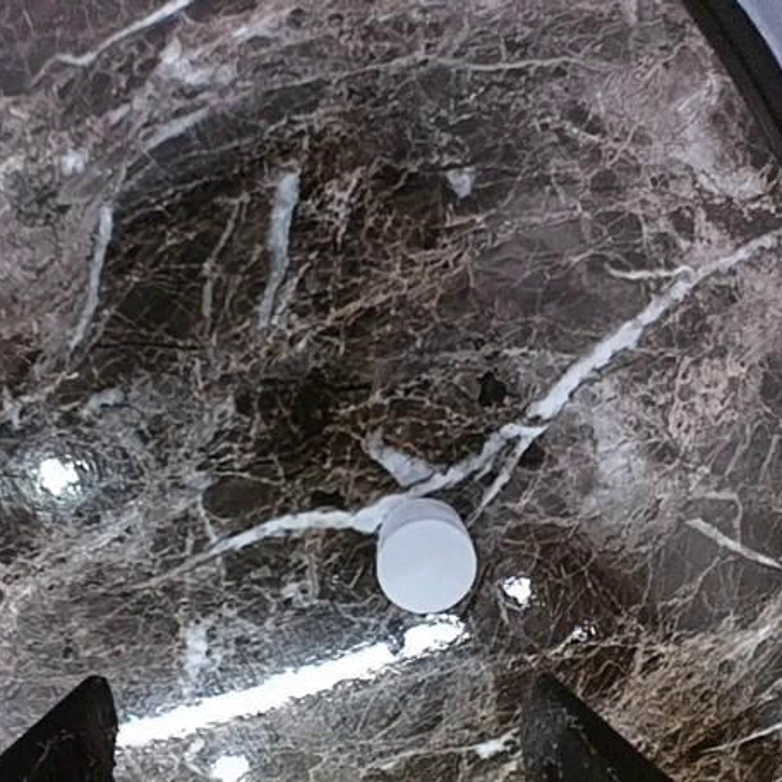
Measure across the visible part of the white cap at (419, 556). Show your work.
True size ≈ 2.3 cm
Edges: (378, 556), (475, 556)
Apparent size = 475 − 378 = 97 px
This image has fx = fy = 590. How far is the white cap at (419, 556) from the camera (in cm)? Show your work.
Distance from the camera = focal length × true size / apparent size = 590 × 2.3 / 97 = 14.0 cm
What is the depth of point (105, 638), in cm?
16.5
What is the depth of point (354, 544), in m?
0.154
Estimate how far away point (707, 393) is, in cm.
13.9
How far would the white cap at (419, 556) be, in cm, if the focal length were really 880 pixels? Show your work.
Distance from the camera = focal length × true size / apparent size = 880 × 2.3 / 97 = 20.9 cm
